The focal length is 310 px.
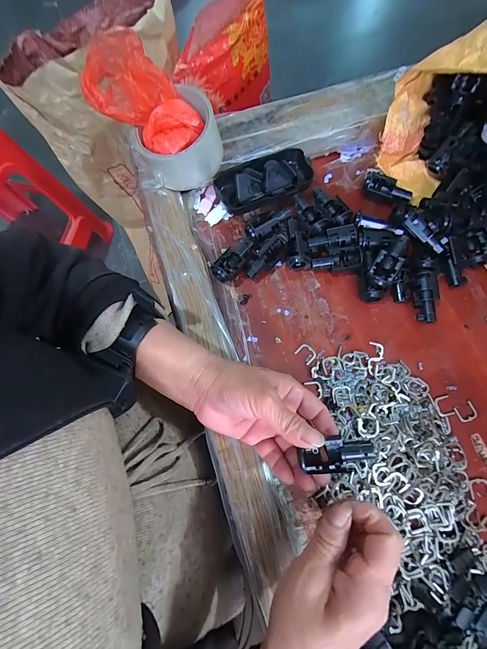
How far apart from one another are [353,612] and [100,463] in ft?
0.533

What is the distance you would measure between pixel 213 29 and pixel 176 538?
2.651ft

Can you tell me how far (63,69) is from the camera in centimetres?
49.6

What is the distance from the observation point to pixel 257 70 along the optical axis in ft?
2.004

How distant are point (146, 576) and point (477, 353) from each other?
1.178 feet

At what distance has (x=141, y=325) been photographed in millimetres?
253

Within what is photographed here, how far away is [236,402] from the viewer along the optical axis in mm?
224

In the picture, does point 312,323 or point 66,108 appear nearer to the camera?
point 312,323

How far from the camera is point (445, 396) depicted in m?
0.303

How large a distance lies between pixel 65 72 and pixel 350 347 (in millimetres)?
615

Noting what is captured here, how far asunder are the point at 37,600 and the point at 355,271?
345 millimetres

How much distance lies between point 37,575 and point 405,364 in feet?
1.036

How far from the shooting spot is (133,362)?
10.11 inches

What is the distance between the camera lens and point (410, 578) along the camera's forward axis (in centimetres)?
25.6

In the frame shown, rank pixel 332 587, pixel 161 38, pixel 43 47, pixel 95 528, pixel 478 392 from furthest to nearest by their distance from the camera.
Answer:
pixel 43 47
pixel 161 38
pixel 478 392
pixel 332 587
pixel 95 528

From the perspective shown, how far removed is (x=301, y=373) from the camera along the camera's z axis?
30.9cm

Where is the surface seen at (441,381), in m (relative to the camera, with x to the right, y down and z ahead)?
(0.199, 0.057, 0.307)

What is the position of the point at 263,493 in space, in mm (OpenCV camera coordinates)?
(17, 148, 268)

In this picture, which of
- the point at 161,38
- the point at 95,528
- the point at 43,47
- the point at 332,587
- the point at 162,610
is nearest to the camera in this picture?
the point at 95,528

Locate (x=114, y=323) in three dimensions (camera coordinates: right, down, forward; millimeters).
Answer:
(-103, -1, 244)

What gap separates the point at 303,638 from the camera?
17.0cm

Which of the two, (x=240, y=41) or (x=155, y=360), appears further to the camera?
(x=240, y=41)

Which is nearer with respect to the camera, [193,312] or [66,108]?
[193,312]
